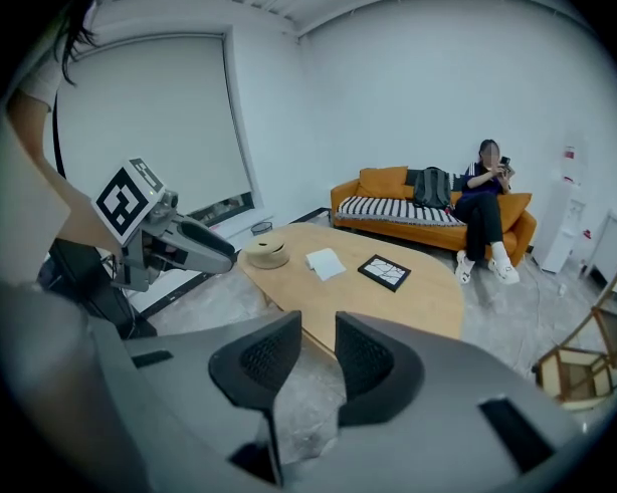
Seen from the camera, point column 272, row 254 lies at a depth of 22.2 in.
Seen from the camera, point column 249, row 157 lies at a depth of 52.4 in.
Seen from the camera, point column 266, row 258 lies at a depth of 22.7 in.
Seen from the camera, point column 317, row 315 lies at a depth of 15.7 in.
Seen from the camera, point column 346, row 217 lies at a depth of 53.1 in.
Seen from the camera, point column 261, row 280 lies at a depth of 22.1 in.
